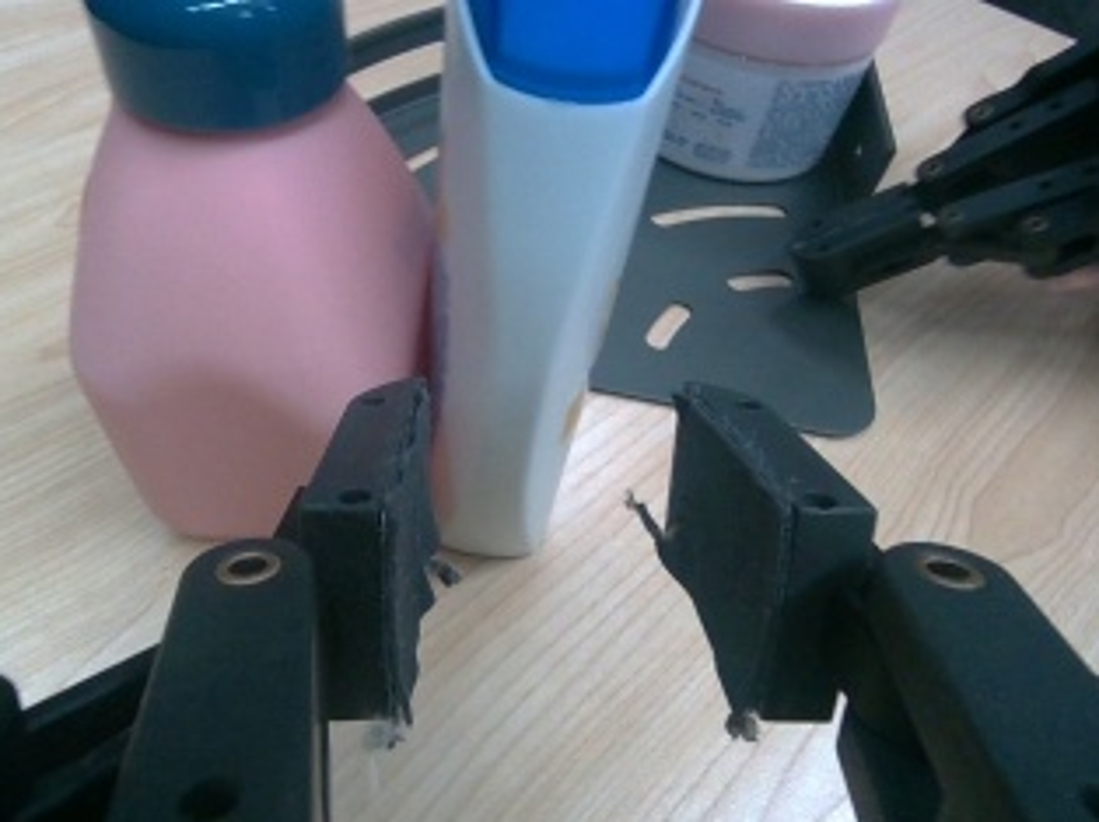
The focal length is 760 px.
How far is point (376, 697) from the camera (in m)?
0.08
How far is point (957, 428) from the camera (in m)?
0.24
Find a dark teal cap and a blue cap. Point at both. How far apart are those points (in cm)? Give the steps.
Dark teal cap: pixel (218, 64), depth ≈ 11.1 cm
Blue cap: pixel (572, 50), depth ≈ 9.1 cm
Offset in the image plane ≈ 5.0 cm
Depth offset = 11.1 − 9.1 = 2.0 cm
Total distance = √(offset in the image plane² + depth offset²) = √(5.0² + 2.0²) = 5.4 cm
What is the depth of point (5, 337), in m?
0.23
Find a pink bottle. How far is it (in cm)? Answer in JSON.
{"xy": [253, 260], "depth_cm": 12.9}
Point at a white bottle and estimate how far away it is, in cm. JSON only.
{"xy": [558, 96], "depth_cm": 9.4}
